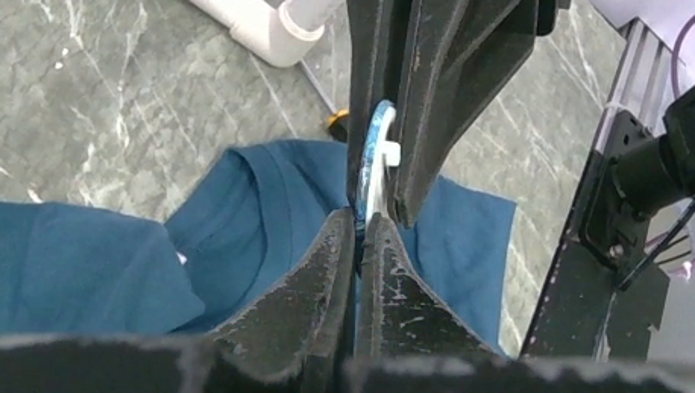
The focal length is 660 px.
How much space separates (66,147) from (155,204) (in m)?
0.057

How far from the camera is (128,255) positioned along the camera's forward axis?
294 millimetres

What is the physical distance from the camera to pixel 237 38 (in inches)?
18.15

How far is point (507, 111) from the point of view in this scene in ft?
1.935

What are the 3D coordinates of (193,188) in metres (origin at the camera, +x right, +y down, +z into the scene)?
(-0.092, -0.005, 0.405)

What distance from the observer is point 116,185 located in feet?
1.253

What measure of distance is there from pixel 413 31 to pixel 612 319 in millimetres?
467

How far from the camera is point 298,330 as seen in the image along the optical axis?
0.084 metres

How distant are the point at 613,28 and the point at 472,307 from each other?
0.550 metres

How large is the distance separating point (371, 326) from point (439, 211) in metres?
0.375

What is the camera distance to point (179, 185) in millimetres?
401

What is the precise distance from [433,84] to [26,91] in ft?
0.980

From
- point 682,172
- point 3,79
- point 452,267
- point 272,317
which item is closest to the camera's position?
point 272,317

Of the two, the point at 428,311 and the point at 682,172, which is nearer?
the point at 428,311

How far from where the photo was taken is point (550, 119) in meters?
0.619

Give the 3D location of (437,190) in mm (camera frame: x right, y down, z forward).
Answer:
(64, -5, 455)

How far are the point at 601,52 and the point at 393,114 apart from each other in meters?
0.647

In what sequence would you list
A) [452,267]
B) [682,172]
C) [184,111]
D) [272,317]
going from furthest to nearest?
1. [682,172]
2. [452,267]
3. [184,111]
4. [272,317]

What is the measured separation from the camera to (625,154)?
0.609m

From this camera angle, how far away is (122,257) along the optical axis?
0.299 metres

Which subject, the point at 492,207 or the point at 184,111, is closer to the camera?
the point at 184,111

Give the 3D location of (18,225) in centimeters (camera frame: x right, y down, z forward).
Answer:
(-16.6, 1.4, 34.6)

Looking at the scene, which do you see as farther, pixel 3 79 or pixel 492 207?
pixel 492 207
